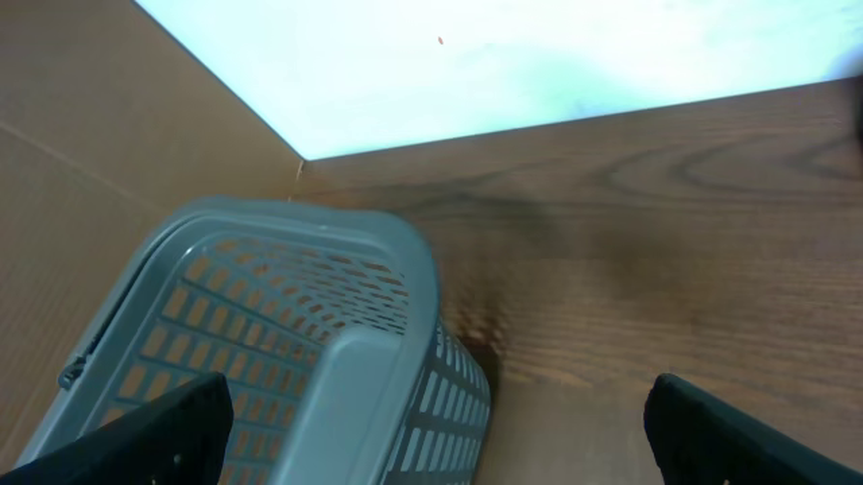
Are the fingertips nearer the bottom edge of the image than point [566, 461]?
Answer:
No
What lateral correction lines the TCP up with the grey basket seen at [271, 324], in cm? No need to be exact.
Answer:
18 to the left
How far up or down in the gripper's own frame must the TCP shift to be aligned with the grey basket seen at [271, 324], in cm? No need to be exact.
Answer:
22 down
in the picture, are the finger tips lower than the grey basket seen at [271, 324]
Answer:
Yes
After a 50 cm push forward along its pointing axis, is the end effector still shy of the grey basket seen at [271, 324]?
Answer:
No
